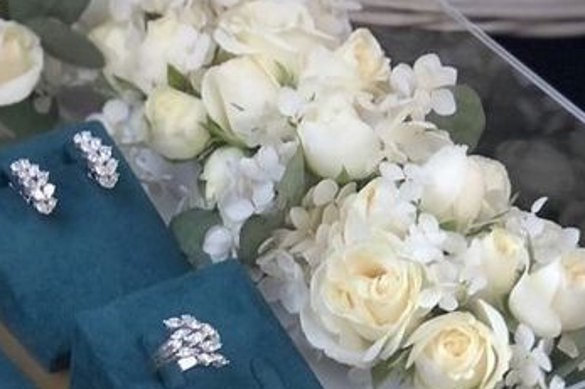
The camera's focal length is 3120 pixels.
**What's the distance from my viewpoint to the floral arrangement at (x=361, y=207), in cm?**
Around 97.1 centimetres.

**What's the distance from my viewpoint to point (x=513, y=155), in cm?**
Around 102.7 centimetres.

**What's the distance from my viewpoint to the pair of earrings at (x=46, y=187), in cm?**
Around 100.8 centimetres.

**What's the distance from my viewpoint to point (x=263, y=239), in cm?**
Around 99.6 centimetres.

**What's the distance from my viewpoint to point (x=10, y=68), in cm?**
Around 105.8 centimetres.

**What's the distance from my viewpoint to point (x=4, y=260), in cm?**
Around 100.1 centimetres.

